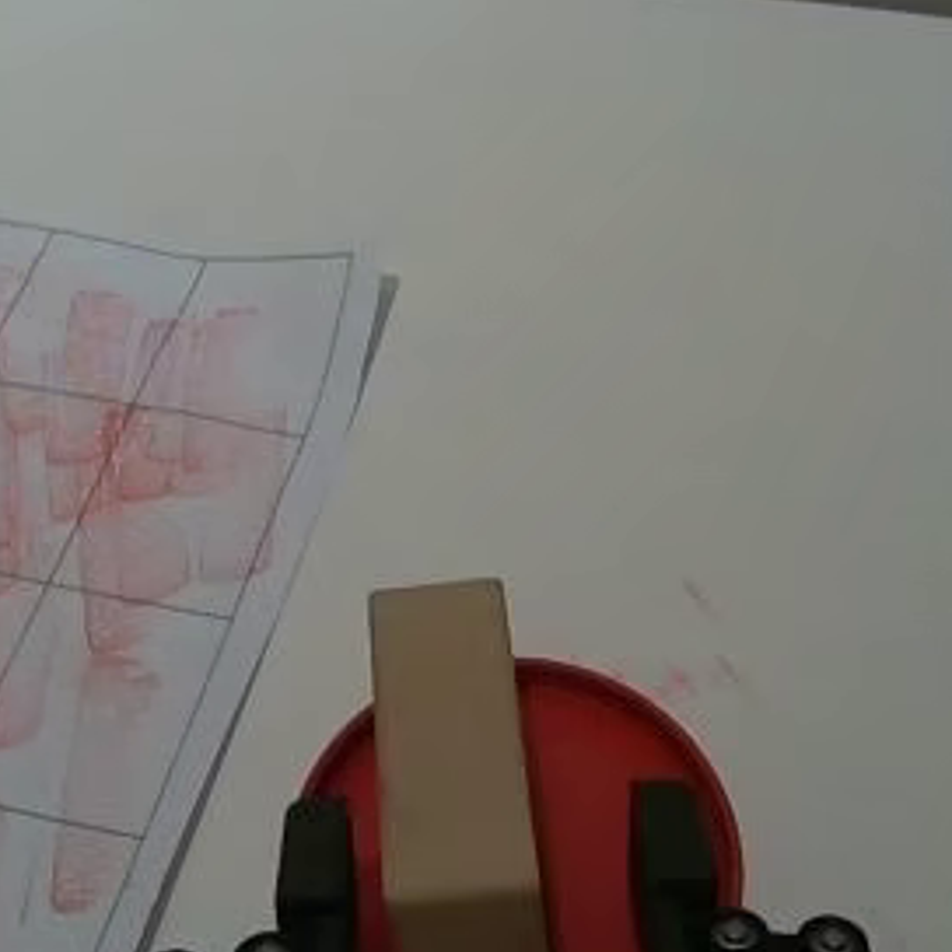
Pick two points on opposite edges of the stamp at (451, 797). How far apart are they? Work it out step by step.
True size ≈ 1.8 cm
Opposite edges: (383, 806), (529, 787)
Apparent size = √((529 − 383)² + (806 − 787)²) = 147 px
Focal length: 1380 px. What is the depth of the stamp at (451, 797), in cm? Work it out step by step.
Depth = focal length × true size ÷ apparent size = 1380 × 1.8 ÷ 147 = 16.9 cm
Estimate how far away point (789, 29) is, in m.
0.308
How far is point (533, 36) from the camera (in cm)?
31.0
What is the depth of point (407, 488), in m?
0.249
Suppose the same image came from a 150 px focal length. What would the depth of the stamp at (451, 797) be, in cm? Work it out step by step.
Depth = focal length × true size ÷ apparent size = 150 × 1.8 ÷ 147 = 1.8 cm
